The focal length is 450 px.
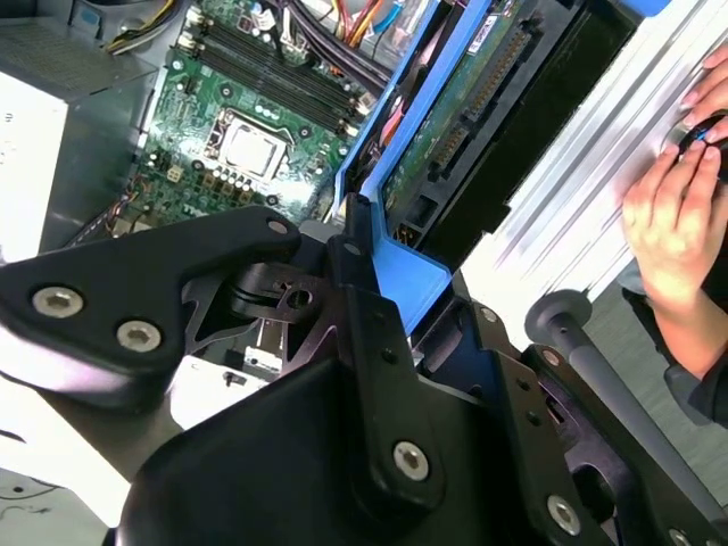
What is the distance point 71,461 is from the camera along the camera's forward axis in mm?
65

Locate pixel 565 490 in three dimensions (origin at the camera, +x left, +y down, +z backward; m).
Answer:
(-0.033, 0.036, -0.073)

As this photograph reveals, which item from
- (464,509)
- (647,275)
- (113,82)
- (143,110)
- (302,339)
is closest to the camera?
(464,509)

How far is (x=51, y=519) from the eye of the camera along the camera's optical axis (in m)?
1.836

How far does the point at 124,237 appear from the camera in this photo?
0.272 ft

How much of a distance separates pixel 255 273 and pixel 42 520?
2400mm

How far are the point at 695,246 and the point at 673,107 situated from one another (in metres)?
0.135

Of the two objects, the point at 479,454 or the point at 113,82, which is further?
the point at 113,82

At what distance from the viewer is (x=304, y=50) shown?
35.9 cm

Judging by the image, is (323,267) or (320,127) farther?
(320,127)

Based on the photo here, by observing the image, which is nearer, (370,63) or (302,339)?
(302,339)

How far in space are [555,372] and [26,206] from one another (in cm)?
32.4

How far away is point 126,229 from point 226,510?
43.6 centimetres

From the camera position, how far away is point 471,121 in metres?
0.120

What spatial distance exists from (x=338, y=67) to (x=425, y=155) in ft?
0.745

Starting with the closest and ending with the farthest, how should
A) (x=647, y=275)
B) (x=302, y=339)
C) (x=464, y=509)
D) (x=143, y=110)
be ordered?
(x=464, y=509) → (x=302, y=339) → (x=143, y=110) → (x=647, y=275)

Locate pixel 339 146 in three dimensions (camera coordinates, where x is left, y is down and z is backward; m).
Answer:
(0.022, -0.115, -0.416)

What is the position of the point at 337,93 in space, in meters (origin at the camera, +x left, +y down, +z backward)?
(0.022, -0.152, -0.387)

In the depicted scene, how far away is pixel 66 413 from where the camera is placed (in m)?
0.062

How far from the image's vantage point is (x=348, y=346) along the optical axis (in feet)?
0.270

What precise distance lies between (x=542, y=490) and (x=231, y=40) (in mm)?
390

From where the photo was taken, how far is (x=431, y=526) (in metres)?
0.064

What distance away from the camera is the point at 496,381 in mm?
94
